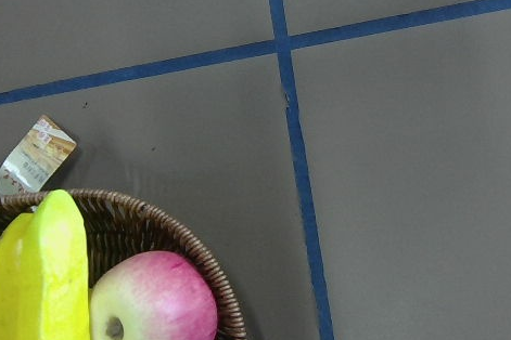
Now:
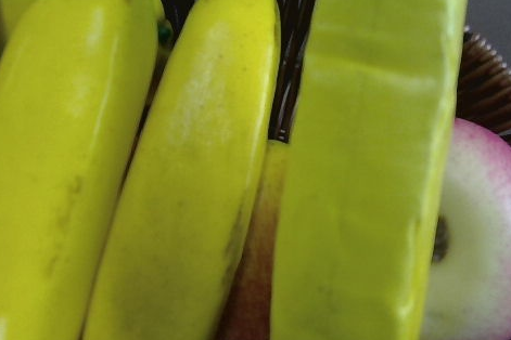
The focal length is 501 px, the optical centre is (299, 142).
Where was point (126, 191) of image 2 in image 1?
out of view
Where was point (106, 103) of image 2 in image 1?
out of view
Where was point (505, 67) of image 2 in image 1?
[165, 217]
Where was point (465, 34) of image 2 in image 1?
[141, 207]
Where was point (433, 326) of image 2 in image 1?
out of view
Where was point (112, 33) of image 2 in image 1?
out of view
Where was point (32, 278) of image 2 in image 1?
out of view
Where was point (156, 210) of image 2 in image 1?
out of view
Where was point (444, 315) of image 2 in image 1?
out of view
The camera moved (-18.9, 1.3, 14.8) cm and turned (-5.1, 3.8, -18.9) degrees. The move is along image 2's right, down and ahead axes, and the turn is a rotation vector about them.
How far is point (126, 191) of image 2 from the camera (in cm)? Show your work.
Same point in image 1: out of view, so can't triangulate
Depth ~ 14.2 cm
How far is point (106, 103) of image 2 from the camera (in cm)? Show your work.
Same point in image 1: out of view, so can't triangulate
Depth ~ 13.2 cm
